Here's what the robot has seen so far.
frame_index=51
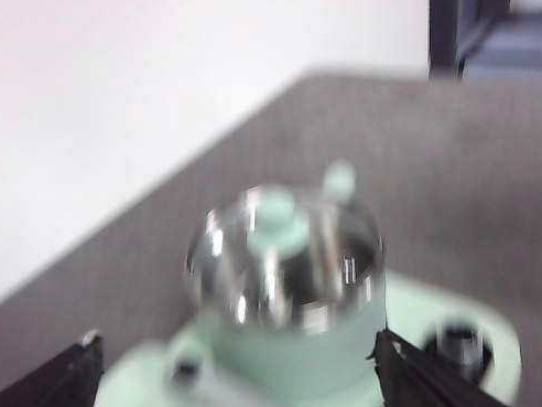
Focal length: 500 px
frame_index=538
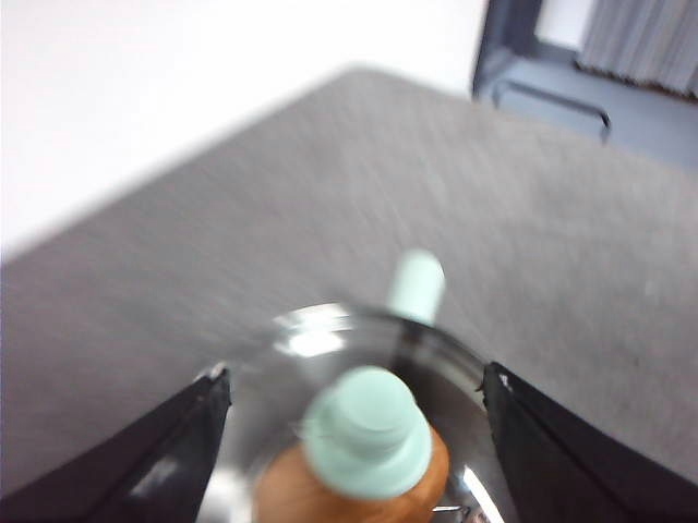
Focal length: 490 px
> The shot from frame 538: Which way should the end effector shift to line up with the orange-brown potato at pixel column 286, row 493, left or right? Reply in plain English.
With the gripper as reference, the orange-brown potato at pixel column 286, row 493 sits to the left.
